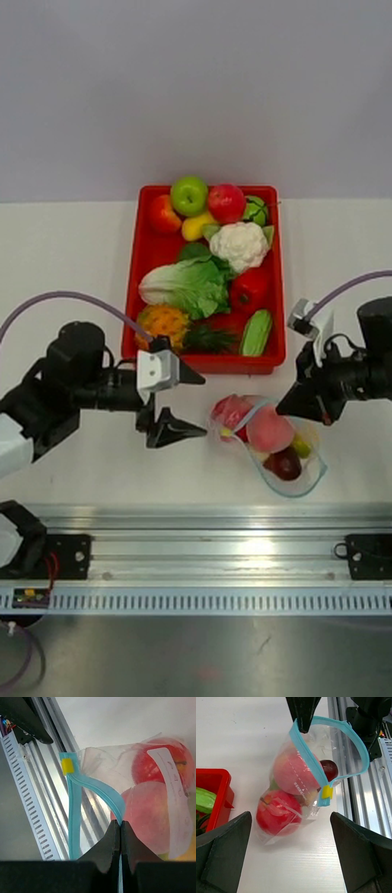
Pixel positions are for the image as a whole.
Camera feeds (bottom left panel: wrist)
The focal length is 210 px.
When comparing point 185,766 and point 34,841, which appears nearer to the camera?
point 185,766

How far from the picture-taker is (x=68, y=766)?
0.190 m

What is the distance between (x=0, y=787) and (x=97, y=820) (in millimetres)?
264

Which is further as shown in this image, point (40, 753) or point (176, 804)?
point (40, 753)

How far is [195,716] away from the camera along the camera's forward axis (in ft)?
1.048

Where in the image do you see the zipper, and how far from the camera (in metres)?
[71, 811], 0.206 metres

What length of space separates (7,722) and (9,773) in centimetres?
13.1

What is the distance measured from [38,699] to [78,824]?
380 mm

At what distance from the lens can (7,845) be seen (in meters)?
0.476

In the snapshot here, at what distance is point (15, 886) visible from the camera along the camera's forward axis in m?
0.033

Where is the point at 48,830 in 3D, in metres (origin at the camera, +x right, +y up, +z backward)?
(-0.100, -0.072, -0.430)

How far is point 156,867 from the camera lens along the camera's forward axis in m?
0.033

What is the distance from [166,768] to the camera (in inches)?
7.75

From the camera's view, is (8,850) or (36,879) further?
(8,850)

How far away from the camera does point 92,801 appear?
15.55 inches

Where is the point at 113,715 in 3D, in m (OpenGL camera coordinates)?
(0.030, 0.151, -0.390)

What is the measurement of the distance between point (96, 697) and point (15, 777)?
0.250m

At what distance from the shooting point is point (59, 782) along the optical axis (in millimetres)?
431
